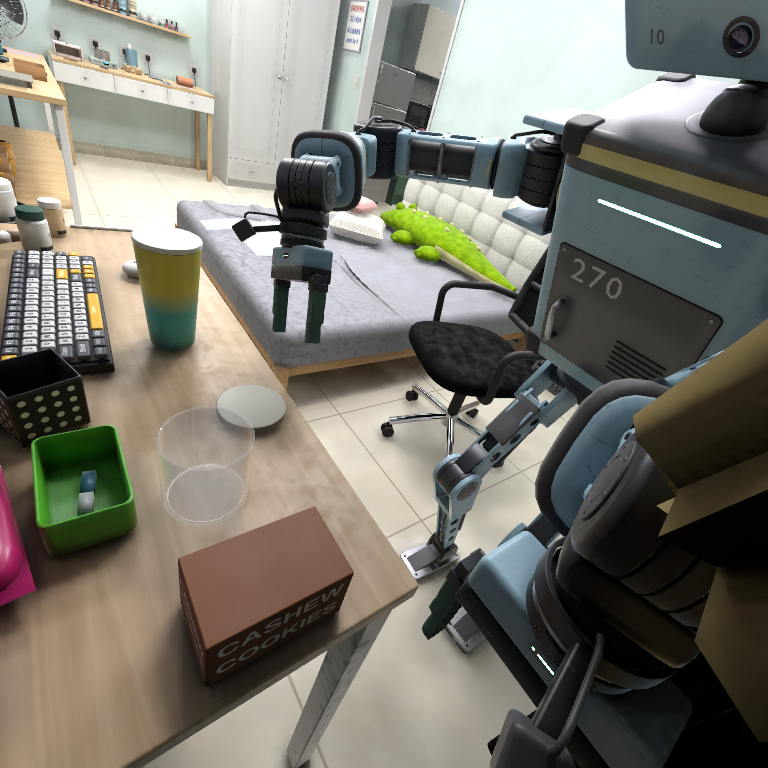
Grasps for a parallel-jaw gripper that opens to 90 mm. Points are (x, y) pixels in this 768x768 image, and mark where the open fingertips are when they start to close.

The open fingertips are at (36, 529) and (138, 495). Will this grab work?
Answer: Yes

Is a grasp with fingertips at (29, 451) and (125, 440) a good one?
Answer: No

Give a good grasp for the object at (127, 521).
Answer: [[34, 520], [134, 482]]

